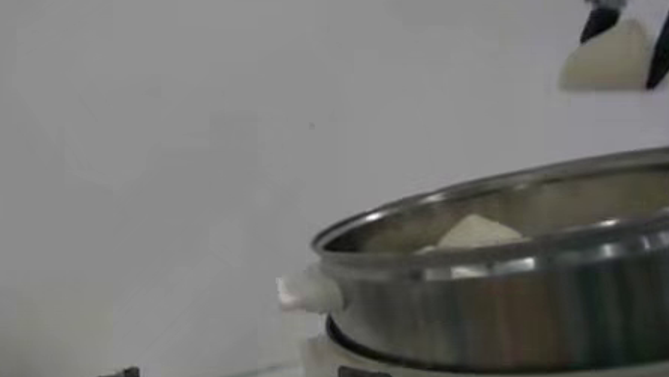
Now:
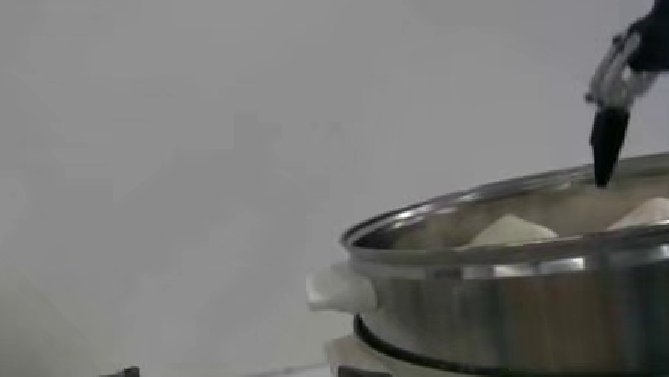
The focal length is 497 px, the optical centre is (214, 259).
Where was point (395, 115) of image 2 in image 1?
[373, 115]
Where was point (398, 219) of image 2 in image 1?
[368, 221]
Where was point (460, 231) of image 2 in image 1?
[428, 231]
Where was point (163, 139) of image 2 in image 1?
[146, 143]
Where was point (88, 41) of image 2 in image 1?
[69, 48]
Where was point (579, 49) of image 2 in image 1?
[549, 48]
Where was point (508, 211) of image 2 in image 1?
[473, 211]
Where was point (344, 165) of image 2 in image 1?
[324, 165]
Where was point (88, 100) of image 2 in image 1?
[71, 106]
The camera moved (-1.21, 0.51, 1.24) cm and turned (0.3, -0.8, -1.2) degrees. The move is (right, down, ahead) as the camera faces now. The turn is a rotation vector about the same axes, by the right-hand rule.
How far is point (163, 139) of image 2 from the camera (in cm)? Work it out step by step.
Match in image 1: (146, 143)
Lens distortion: small
Without the rotation = (146, 143) rotated by (-0.3, 0.8, 1.2) degrees = (156, 145)
Disparity in x = 156 - 163 = -7 px, too small to triangulate
Depth ~ 67.8 cm
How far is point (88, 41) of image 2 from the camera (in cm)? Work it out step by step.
Match in image 1: (69, 48)
Lens distortion: small
Without the rotation = (69, 48) rotated by (-0.3, 0.8, 1.2) degrees = (81, 49)
Disparity in y = 49 - 41 = 8 px, too small to triangulate
Depth ~ 66.4 cm
